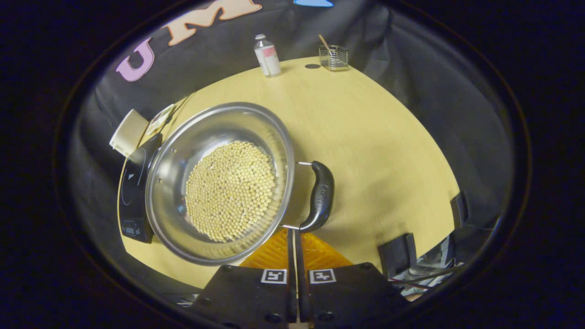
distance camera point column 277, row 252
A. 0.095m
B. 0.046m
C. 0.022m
A
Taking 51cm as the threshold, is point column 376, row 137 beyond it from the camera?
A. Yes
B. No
B
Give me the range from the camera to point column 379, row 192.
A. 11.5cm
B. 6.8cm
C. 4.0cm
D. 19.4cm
D
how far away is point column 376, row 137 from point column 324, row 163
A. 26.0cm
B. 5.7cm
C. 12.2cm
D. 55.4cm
C
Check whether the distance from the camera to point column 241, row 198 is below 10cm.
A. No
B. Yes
A
